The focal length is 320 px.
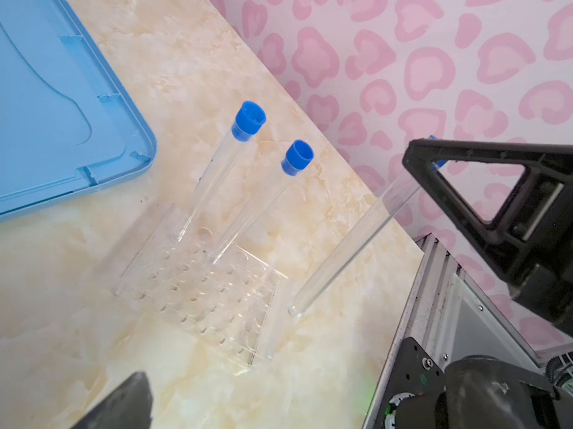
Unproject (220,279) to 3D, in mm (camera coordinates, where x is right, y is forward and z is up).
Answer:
(-62, 311, -58)

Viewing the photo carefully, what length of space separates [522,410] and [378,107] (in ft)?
1.36

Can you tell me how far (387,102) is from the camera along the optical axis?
1.652 feet

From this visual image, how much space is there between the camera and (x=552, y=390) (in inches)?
9.53

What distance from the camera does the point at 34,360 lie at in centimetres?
21.9

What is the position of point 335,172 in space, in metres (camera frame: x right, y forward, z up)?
(0.076, 0.489, 0.061)

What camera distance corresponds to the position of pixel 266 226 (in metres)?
0.37

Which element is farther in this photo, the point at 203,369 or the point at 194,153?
the point at 194,153

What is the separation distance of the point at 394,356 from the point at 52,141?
406 mm

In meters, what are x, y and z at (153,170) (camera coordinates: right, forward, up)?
(-0.132, 0.328, 0.042)

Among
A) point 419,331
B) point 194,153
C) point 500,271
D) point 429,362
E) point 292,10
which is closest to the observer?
point 500,271

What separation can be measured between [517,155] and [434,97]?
367 mm

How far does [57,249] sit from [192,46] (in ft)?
1.03

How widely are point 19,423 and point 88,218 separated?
0.14 meters

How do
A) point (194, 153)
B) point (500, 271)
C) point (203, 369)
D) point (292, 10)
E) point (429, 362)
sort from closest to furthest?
point (500, 271) < point (203, 369) < point (194, 153) < point (429, 362) < point (292, 10)

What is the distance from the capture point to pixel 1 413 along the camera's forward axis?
7.93 inches

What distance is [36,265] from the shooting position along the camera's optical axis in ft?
0.80

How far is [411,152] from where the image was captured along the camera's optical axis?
17.7 cm

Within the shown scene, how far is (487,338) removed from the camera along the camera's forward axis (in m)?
0.49

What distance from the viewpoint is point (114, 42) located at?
37.7 cm

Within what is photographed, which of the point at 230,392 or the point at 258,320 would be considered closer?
the point at 230,392

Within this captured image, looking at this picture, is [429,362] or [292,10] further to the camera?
[292,10]

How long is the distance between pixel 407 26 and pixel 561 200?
0.40 m
